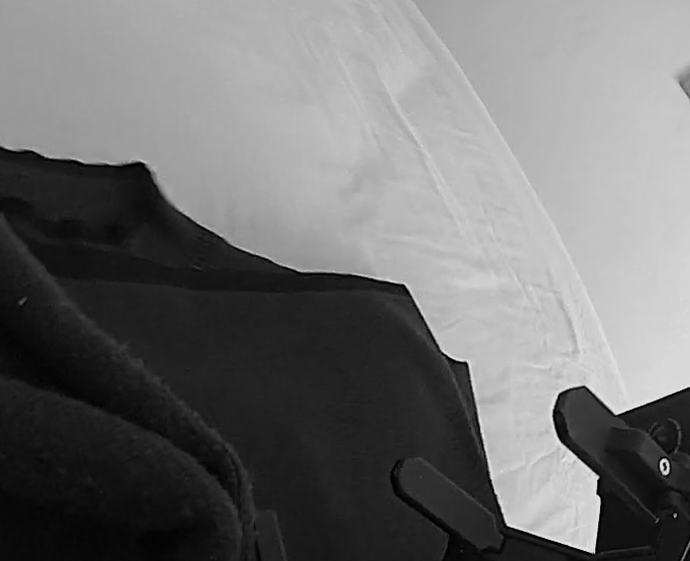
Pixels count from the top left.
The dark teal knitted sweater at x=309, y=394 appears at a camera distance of 292 mm.
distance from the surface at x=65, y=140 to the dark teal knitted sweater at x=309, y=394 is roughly 179 mm
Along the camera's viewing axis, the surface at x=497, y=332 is 521 mm out.
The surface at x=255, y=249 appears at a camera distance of 350 mm.
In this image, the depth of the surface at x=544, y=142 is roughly 1620 mm.
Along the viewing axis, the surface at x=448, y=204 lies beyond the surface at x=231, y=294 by 297 mm.
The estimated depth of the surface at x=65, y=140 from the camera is 288 mm.
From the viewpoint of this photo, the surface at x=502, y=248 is 628 mm away.
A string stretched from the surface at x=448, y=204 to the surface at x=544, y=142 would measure 1169 mm.
